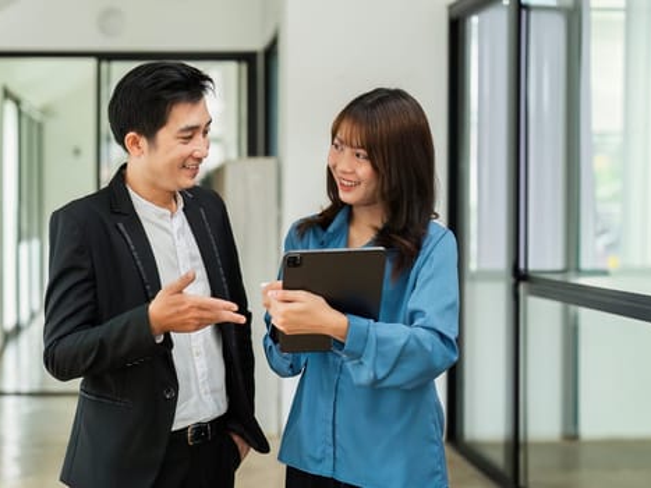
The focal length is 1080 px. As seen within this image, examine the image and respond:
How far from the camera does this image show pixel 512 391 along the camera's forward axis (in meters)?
4.73

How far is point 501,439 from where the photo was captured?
4.92 m

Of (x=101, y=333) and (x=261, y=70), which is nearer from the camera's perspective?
(x=101, y=333)

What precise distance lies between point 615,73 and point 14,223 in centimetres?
631

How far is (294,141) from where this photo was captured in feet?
17.8

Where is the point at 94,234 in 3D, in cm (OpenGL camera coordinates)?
(-40, 2, -185)

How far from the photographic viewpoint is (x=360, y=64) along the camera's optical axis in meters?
5.40

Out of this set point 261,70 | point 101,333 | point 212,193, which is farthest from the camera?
point 261,70

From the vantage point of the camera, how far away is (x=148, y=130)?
1.90 meters

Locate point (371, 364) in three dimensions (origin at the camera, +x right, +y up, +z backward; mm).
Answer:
(75, -197, -1767)

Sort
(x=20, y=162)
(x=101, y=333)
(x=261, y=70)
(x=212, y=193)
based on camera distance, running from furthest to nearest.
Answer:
1. (x=20, y=162)
2. (x=261, y=70)
3. (x=212, y=193)
4. (x=101, y=333)

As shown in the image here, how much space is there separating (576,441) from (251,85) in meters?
3.85

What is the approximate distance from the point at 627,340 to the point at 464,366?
1.90 m

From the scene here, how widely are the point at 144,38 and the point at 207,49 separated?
42cm

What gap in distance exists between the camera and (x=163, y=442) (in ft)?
6.15

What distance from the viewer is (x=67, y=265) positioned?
5.97 ft

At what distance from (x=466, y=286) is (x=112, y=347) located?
3822 mm

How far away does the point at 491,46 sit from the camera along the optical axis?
5.04 metres

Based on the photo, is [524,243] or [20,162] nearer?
[524,243]

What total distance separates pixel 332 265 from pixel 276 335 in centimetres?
32

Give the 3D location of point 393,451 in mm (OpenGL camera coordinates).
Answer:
(118, -358, -1873)

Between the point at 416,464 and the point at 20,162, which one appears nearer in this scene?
the point at 416,464

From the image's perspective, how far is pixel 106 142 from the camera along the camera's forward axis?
746cm
